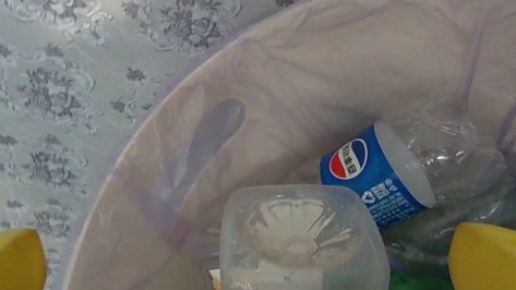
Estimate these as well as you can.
<question>Poking the liner at (220, 141) so it drifts away from the blue-labelled bottle at (417, 168): right or left side, as the camera sees it?</question>
<answer>right</answer>
<question>Quick one: tapping the liner at (220, 141) to move it farther from the blue-labelled bottle at (417, 168). left or right side, as seen in the image?</question>
<answer>right</answer>
